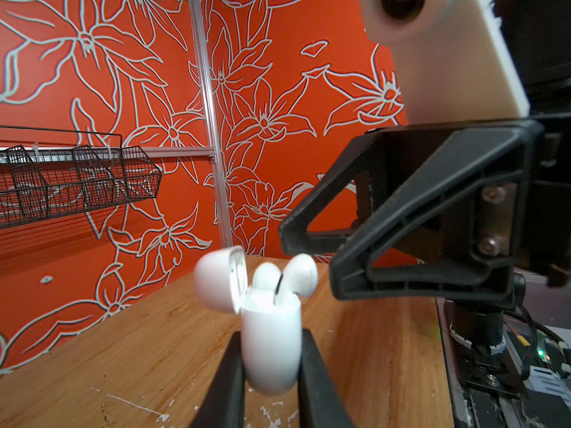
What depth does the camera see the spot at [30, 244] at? 48.1 centimeters
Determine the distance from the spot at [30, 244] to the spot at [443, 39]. 73.6 centimeters
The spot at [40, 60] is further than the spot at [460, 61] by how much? 37.3 centimeters
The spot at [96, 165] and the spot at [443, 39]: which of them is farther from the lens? the spot at [96, 165]
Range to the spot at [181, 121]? 82.3 centimeters
